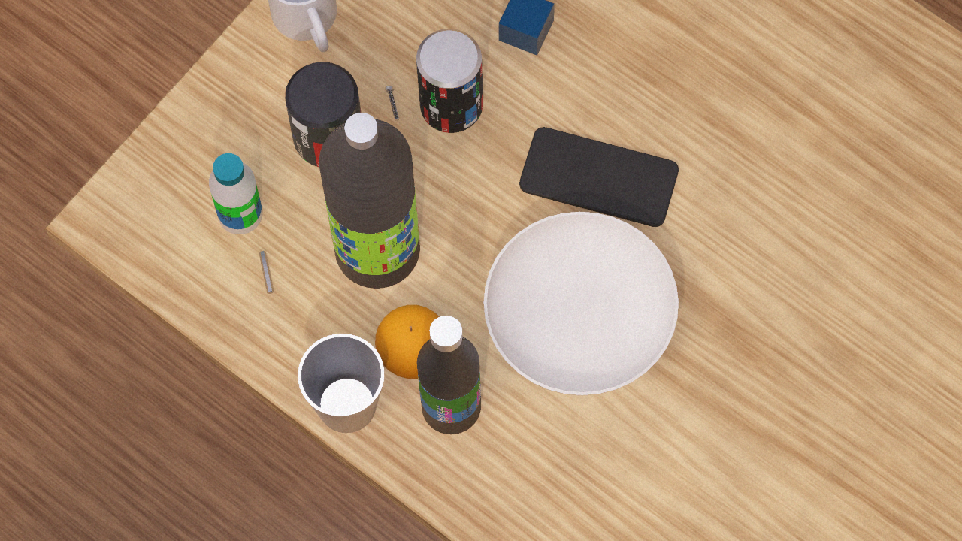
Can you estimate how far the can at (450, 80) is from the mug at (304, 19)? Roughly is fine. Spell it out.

twenty centimetres

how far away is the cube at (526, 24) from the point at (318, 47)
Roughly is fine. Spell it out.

twenty-two centimetres

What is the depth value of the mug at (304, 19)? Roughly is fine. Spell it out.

two hundred seventy-three centimetres

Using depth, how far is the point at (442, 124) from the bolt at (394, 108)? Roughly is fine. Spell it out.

six centimetres

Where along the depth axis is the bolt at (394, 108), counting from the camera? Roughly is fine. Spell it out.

two hundred seventy-four centimetres

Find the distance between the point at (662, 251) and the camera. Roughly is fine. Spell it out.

two hundred sixty-nine centimetres

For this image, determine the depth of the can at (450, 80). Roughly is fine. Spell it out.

two hundred sixty-two centimetres

